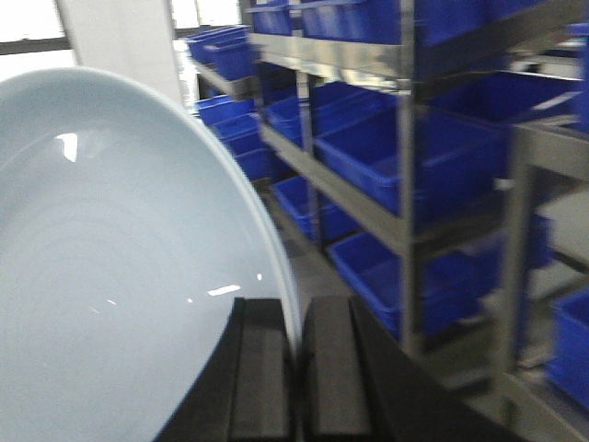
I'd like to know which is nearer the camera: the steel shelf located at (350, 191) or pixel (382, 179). pixel (382, 179)
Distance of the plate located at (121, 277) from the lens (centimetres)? 17.0 cm
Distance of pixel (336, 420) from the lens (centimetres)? 7.8 cm
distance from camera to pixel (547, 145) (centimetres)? 72.5 cm
